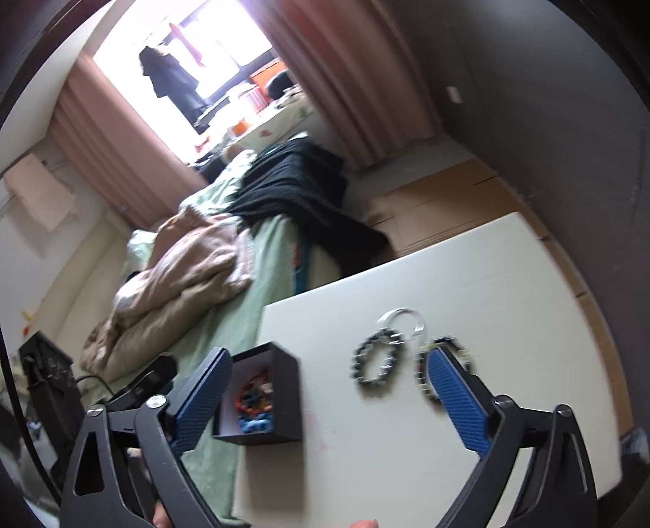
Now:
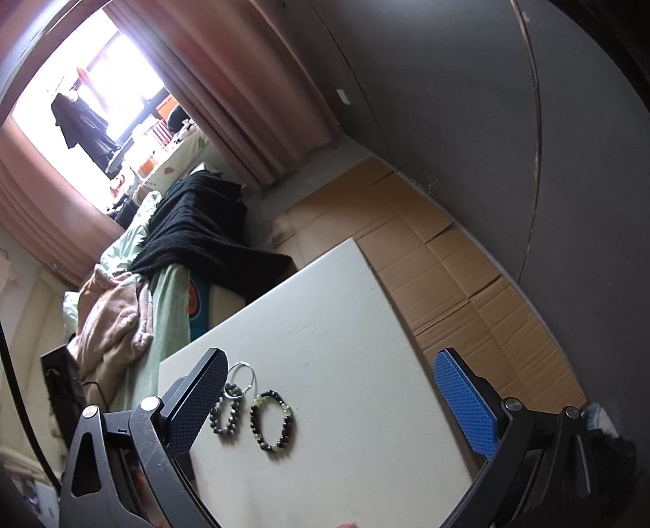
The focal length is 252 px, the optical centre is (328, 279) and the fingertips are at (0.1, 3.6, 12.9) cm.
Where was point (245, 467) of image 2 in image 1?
[395, 423]
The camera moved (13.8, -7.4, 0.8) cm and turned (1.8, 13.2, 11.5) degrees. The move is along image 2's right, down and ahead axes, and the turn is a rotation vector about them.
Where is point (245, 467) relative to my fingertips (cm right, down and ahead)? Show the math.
Match in image 1: (395, 423)
Lens distortion: too large to triangulate
Estimated depth ~ 21.3 cm
Right of the camera ~ -9.3 cm
Down from the camera ~ 21.2 cm
Offset = (right, down, depth) - fingertips = (-9.3, 21.2, 21.3) - (0.1, 3.6, 12.9) = (-9.4, 17.6, 8.4) cm
Between the fingers? no
